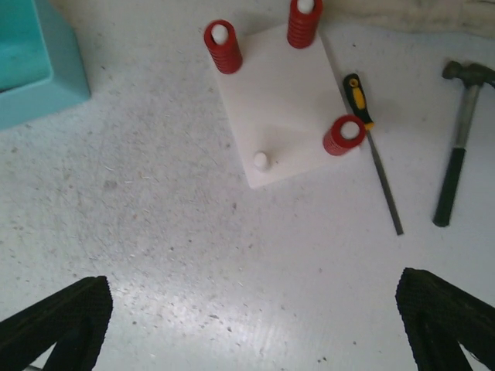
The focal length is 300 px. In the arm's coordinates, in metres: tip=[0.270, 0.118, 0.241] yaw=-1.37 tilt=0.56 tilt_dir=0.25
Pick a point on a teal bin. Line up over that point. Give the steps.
Teal bin: at (43, 81)
Spot straight below the gripper: (258, 234)
Error right in the image ≈ -0.201 m
Error up in the image ≈ 0.148 m
Image right, in the arm's axes = (cos(yaw), sin(yaw)) = (cos(-1.37), sin(-1.37)) = (0.199, -0.980)
Image up, in the arm's axes = (-sin(yaw), cos(yaw)) = (0.980, 0.199)
Move = error right × image right + error up × image up = -0.201 × (0.199, -0.980) + 0.148 × (0.980, 0.199) = (0.105, 0.226) m
Target = tip + move = (0.270, 0.118) + (0.105, 0.226) = (0.375, 0.344) m
Length of the move = √(0.105² + 0.226²) = 0.249 m
Lined up before the move (within 0.02 m)? 0.249 ≥ 0.02, so no
